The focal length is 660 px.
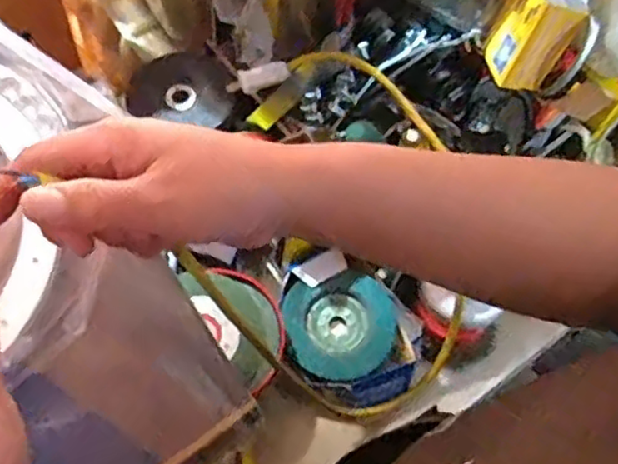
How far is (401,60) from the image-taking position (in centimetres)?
59.4

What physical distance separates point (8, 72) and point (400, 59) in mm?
339

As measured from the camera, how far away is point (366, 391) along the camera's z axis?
581mm

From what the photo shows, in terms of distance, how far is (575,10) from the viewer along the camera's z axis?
0.516 metres

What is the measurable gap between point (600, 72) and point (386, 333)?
301 millimetres

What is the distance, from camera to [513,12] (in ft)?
1.811

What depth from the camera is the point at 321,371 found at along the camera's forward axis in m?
0.579

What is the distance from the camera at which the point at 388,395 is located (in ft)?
1.923

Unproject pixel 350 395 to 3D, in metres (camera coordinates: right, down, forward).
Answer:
(0.033, 0.137, 0.578)

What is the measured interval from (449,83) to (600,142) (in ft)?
0.570

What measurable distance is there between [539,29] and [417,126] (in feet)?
0.393

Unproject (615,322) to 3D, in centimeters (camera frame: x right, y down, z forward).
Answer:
(15.3, 4.4, 35.0)

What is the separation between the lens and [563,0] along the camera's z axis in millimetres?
519

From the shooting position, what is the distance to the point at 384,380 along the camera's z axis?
58.6 cm

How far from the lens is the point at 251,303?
1.877 ft

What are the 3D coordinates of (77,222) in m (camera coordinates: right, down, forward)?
(-0.094, -0.004, 0.262)
